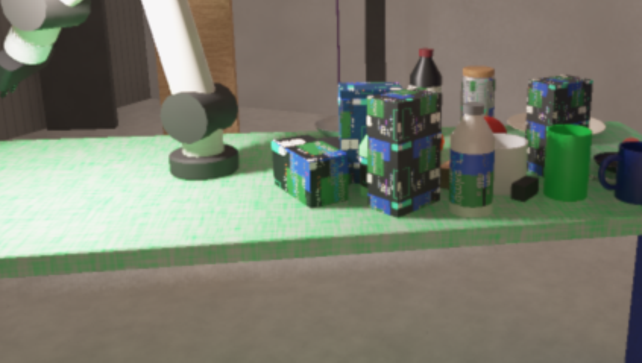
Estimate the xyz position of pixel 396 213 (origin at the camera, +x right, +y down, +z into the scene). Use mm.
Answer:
(107, 45, 934)

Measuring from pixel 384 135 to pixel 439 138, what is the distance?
0.095 m

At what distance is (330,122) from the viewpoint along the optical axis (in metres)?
1.380

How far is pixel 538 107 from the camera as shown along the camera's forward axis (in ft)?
3.444

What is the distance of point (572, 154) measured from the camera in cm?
93.7

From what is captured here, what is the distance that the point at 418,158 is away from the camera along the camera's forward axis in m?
0.935

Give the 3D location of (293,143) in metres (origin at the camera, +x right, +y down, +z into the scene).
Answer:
(-0.041, -0.060, 1.047)

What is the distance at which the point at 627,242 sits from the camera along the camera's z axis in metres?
2.286

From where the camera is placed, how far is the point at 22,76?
1231mm

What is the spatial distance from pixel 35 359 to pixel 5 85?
92.2 centimetres

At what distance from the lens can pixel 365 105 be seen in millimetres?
1036

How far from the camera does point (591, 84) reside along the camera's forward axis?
1.049 metres

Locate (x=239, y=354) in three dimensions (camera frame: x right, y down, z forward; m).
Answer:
(-0.204, 0.445, 1.815)

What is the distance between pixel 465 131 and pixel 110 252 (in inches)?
18.98

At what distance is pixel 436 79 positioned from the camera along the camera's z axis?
50.17 inches
